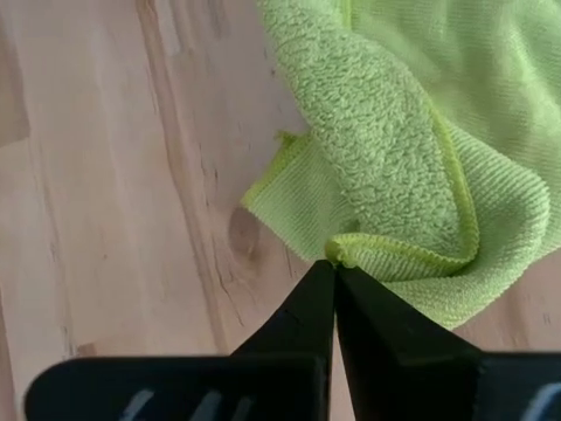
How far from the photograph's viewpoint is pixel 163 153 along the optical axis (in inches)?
8.40

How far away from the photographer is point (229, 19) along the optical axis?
210mm

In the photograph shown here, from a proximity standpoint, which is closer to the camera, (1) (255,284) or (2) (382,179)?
(2) (382,179)

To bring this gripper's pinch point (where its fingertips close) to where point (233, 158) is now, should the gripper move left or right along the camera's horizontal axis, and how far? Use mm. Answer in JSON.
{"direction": "left", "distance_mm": 41}

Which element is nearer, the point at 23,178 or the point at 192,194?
the point at 192,194

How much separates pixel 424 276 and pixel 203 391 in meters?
0.100

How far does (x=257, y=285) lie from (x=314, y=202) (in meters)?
0.062

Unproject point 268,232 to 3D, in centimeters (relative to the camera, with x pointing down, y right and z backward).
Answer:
(1.1, -0.6, -19.6)

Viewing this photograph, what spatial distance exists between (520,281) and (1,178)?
0.293m

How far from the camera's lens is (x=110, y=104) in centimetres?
22.3

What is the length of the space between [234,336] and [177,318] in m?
0.033

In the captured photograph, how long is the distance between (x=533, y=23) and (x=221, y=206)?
0.562 feet

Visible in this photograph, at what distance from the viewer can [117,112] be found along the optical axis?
22.2 cm

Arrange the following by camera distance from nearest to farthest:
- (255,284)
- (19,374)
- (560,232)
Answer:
1. (560,232)
2. (255,284)
3. (19,374)

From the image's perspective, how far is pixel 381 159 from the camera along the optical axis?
128 millimetres

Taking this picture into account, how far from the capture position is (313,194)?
0.158m

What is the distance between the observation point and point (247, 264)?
0.197 m

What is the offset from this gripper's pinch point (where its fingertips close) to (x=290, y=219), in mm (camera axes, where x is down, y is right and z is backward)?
(-15, -11, -55)

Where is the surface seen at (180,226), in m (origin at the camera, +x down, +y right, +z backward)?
(0.009, -0.054, -0.208)

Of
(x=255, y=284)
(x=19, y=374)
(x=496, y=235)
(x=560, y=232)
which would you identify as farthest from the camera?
(x=19, y=374)

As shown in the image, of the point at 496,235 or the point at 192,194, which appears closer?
the point at 496,235

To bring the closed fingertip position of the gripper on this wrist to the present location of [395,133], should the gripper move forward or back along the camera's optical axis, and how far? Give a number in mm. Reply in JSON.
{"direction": "forward", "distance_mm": 19}

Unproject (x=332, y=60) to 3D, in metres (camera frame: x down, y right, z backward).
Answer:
(-0.052, 0.018, -0.130)

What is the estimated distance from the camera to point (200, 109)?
0.210 metres

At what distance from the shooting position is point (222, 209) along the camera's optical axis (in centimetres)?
20.3

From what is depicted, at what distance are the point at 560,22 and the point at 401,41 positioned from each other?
2.72 inches

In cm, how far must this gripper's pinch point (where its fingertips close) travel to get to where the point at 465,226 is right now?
5.0
